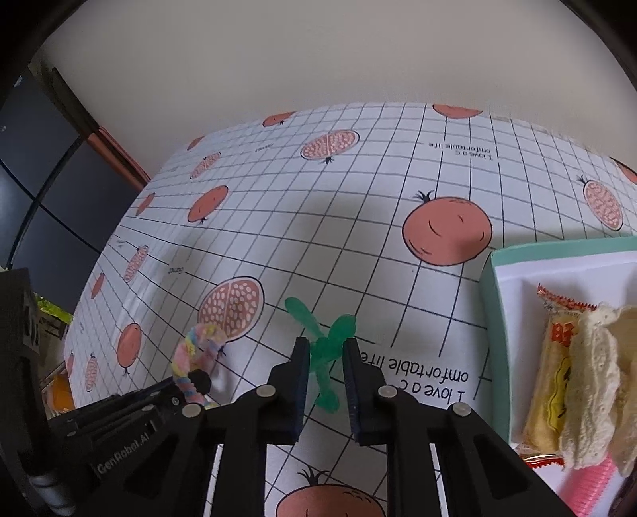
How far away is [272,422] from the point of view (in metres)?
0.07

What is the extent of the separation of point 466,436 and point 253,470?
0.191ft

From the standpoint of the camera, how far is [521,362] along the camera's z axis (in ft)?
0.34

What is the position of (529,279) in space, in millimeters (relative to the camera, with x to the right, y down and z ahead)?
(143, 1, 121)

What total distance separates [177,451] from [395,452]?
0.190 feet

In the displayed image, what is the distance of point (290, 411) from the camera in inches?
2.77

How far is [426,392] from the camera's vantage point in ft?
0.43

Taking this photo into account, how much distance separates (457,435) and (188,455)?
2.91 inches

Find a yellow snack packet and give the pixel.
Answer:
(551, 366)

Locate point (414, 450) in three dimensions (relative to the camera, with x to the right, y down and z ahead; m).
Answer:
(0.024, 0.044, 0.048)

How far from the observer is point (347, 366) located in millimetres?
98

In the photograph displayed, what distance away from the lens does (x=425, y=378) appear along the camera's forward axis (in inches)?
5.33

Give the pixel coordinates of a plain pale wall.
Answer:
[318, 55]

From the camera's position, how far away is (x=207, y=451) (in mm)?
56

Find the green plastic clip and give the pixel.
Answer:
[324, 342]

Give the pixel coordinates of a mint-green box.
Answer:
[497,270]

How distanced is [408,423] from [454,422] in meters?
0.01

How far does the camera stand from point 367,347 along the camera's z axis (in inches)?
6.30
